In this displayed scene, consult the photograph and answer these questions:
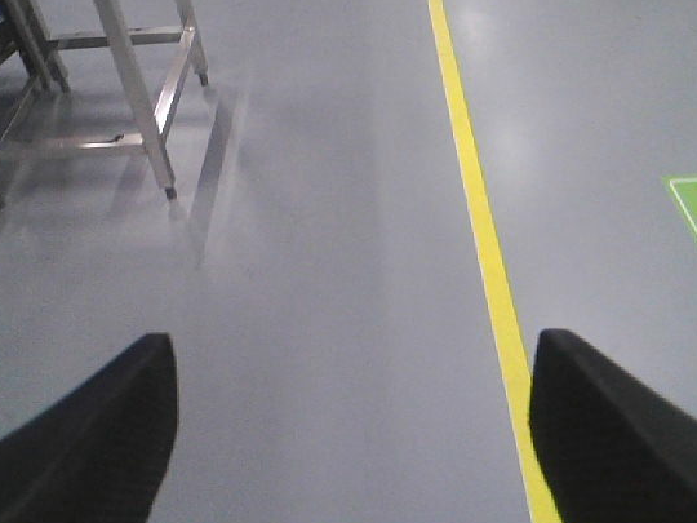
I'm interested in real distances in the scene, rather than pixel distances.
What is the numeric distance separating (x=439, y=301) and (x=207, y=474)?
58.0 cm

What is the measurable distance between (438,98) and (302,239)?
2.303ft

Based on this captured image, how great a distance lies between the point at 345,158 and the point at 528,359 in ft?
2.530

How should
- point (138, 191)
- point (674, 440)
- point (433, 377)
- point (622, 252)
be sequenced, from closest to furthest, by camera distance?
point (674, 440) → point (433, 377) → point (622, 252) → point (138, 191)

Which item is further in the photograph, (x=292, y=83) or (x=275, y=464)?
(x=292, y=83)

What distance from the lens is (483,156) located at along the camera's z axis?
172.6 cm

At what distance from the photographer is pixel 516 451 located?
1.162 m

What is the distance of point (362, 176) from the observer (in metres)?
1.704

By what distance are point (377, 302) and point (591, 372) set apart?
4.297 feet

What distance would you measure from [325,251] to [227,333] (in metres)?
0.306

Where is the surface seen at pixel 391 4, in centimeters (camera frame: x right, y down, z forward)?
(16.5, -98.4, 238.3)

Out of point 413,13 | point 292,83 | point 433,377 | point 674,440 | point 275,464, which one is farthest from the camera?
point 413,13

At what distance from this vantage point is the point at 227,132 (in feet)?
6.168

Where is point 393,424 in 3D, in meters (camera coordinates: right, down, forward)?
(0.083, 0.301, 1.214)

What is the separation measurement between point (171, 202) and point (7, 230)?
409 millimetres

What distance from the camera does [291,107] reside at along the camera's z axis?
1.947m

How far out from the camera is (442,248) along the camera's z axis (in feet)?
4.939

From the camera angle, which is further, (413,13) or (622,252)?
(413,13)

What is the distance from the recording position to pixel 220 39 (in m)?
2.274

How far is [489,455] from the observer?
3.812ft

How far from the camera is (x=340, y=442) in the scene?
1.196 m

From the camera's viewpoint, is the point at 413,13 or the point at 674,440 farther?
the point at 413,13

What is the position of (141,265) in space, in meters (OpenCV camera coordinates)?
(-0.492, 0.008, 1.531)
